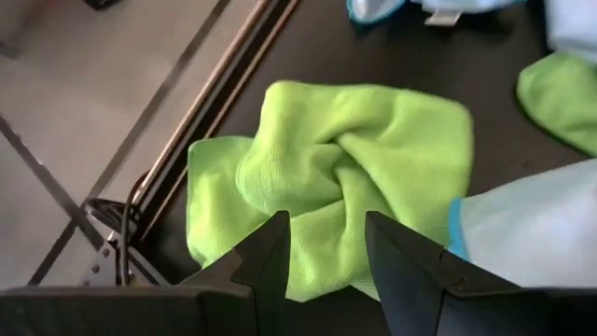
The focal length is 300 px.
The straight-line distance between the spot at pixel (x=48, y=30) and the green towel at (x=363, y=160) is two hundred forty-two centimetres.
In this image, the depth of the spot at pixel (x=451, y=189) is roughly twenty-two centimetres.
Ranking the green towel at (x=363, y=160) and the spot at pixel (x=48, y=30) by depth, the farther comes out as the spot at pixel (x=48, y=30).
